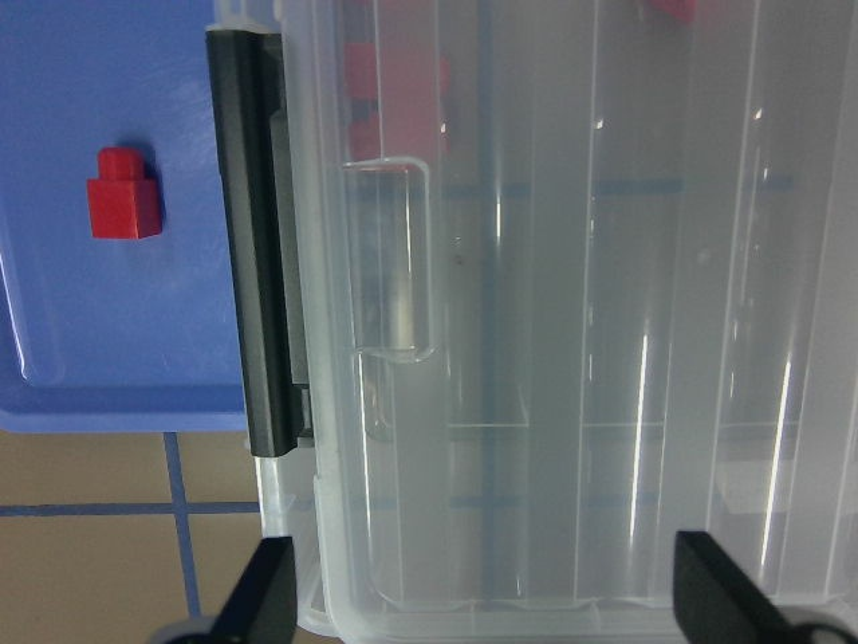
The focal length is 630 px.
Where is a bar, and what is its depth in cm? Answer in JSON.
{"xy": [256, 269], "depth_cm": 25.5}
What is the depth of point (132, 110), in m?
0.41
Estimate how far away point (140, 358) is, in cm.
46.1
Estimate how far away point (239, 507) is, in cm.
49.5
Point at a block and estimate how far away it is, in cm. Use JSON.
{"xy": [125, 195], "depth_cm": 40.1}
